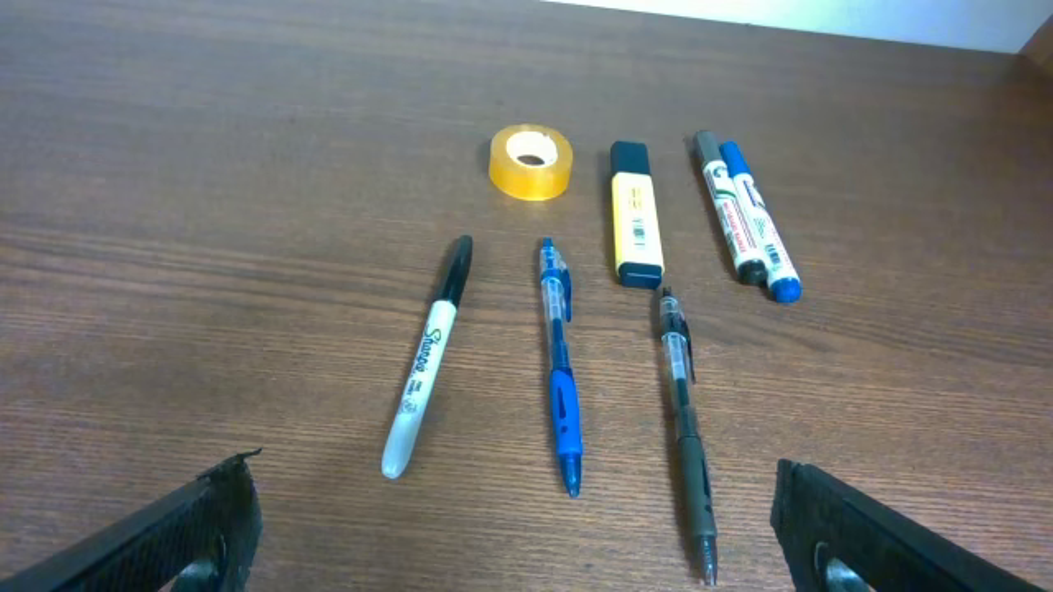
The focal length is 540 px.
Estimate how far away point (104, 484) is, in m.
0.20
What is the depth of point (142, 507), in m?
0.20
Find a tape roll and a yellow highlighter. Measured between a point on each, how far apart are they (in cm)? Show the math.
Tape roll: pixel (532, 155), depth ≈ 34.7 cm
Yellow highlighter: pixel (637, 240), depth ≈ 29.9 cm
Difference in the image plane ≈ 8.4 cm
Depth difference = 34.7 - 29.9 = 4.8 cm
Distance = √(difference in the image plane² + depth difference²) = √(8.4² + 4.8²) = 9.7 cm
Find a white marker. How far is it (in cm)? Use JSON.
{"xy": [448, 298], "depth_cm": 26.4}
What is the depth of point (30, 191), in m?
0.30
